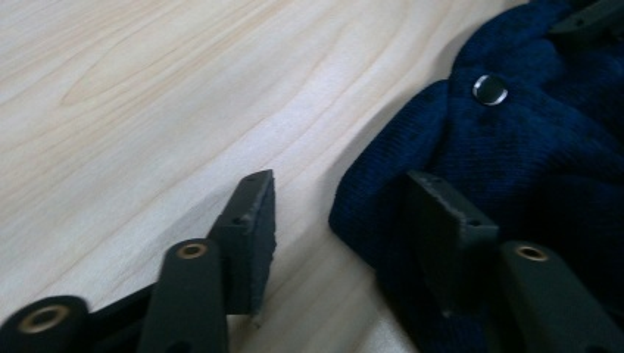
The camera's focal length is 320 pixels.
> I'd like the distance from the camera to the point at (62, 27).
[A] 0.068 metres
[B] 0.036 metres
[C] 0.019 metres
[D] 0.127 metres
[D] 0.127 metres
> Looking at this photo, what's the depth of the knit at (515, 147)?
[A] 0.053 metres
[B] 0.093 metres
[B] 0.093 metres
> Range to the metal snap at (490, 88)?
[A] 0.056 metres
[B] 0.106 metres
[B] 0.106 metres
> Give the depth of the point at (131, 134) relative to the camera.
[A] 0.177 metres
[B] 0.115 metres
[B] 0.115 metres
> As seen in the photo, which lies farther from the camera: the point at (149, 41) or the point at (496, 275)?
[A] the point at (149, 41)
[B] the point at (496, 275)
[A] the point at (149, 41)
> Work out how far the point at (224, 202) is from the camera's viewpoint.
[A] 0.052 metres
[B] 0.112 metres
[B] 0.112 metres
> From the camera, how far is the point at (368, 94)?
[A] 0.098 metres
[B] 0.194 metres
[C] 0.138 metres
[C] 0.138 metres
